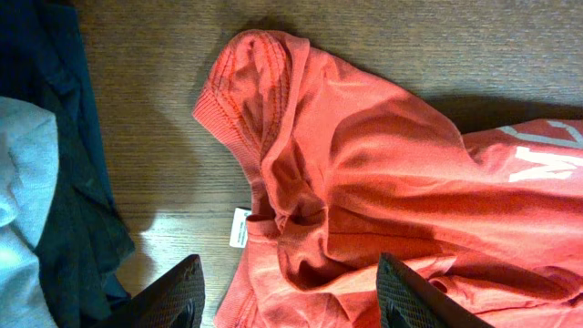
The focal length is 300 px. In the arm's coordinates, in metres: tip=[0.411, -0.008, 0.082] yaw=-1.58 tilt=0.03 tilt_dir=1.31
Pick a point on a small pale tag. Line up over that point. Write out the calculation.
Small pale tag: at (238, 240)
Spot straight below the gripper: (295, 169)
Gap right in the image ≈ -0.039 m
Gap up in the image ≈ -0.068 m
Image right, in the arm's axes = (cos(yaw), sin(yaw)) = (cos(-1.58), sin(-1.58)) = (-0.009, -1.000)
Image up, in the arm's axes = (-sin(yaw), cos(yaw)) = (1.000, -0.009)
Move = gap right × image right + gap up × image up = -0.039 × (-0.009, -1.000) + (-0.068) × (1.000, -0.009) = (-0.068, 0.040) m
Target = tip + move = (0.411, -0.008) + (-0.068, 0.040) = (0.343, 0.032) m
Distance to move = √((-0.068)² + 0.040²) = 0.079 m
Lined up before the move (within 0.02 m)? 0.079 ≥ 0.02, so no
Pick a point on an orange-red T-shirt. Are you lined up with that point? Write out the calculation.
Orange-red T-shirt: at (375, 183)
Spot straight below the gripper: (295, 169)
Gap right in the image ≈ 0.046 m
Gap up in the image ≈ -0.012 m
Image right, in the arm's axes = (cos(yaw), sin(yaw)) = (cos(-1.58), sin(-1.58)) = (-0.009, -1.000)
Image up, in the arm's axes = (-sin(yaw), cos(yaw)) = (1.000, -0.009)
Move = gap right × image right + gap up × image up = 0.046 × (-0.009, -1.000) + (-0.012) × (1.000, -0.009) = (-0.012, -0.046) m
Target = tip + move = (0.411, -0.008) + (-0.012, -0.046) = (0.399, -0.054) m
Distance to move = √((-0.012)² + (-0.046)²) = 0.048 m
Lined up (within 0.02 m)? 0.048 ≥ 0.02, so no
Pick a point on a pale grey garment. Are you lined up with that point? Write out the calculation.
Pale grey garment: at (29, 149)
Spot straight below the gripper: (295, 169)
Gap right in the image ≈ -0.105 m
Gap up in the image ≈ 0.025 m
Image right, in the arm's axes = (cos(yaw), sin(yaw)) = (cos(-1.58), sin(-1.58)) = (-0.009, -1.000)
Image up, in the arm's axes = (-sin(yaw), cos(yaw)) = (1.000, -0.009)
Move = gap right × image right + gap up × image up = -0.105 × (-0.009, -1.000) + 0.025 × (1.000, -0.009) = (0.026, 0.105) m
Target = tip + move = (0.411, -0.008) + (0.026, 0.105) = (0.437, 0.097) m
Distance to move = √(0.026² + 0.105²) = 0.108 m
Lined up (within 0.02 m)? 0.108 ≥ 0.02, so no
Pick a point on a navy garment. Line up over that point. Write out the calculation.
Navy garment: at (86, 245)
Spot straight below the gripper: (295, 169)
Gap right in the image ≈ -0.108 m
Gap up in the image ≈ -0.034 m
Image right, in the arm's axes = (cos(yaw), sin(yaw)) = (cos(-1.58), sin(-1.58)) = (-0.009, -1.000)
Image up, in the arm's axes = (-sin(yaw), cos(yaw)) = (1.000, -0.009)
Move = gap right × image right + gap up × image up = -0.108 × (-0.009, -1.000) + (-0.034) × (1.000, -0.009) = (-0.033, 0.108) m
Target = tip + move = (0.411, -0.008) + (-0.033, 0.108) = (0.378, 0.100) m
Distance to move = √((-0.033)² + 0.108²) = 0.113 m
Lined up before the move (within 0.02 m)? 0.113 ≥ 0.02, so no
